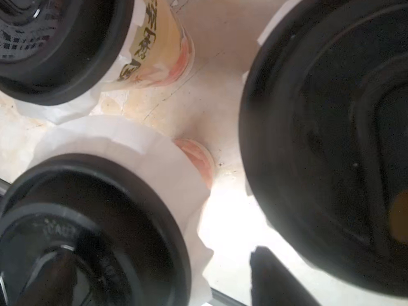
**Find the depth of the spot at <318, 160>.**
8.5 cm

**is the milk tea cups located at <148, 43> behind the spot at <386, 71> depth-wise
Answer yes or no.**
Yes

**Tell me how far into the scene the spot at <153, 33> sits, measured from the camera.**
14.2 cm

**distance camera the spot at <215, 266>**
29.7 cm

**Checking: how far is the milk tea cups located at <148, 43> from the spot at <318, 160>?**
10.1 cm

